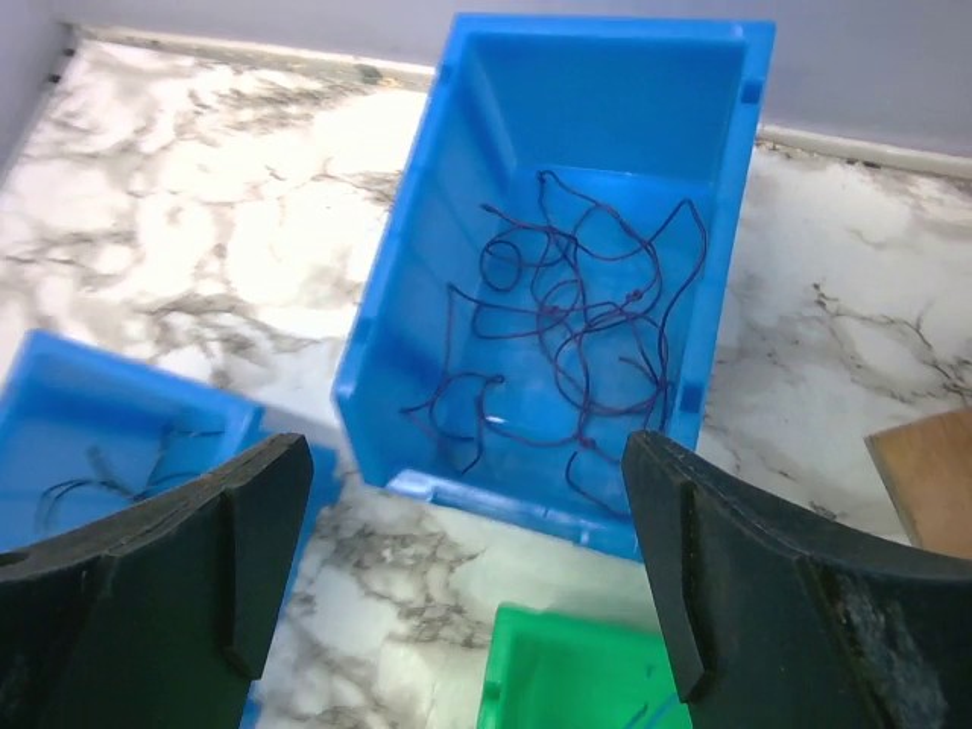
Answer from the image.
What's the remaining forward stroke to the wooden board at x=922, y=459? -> 6.7 centimetres
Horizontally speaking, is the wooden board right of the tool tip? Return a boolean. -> true
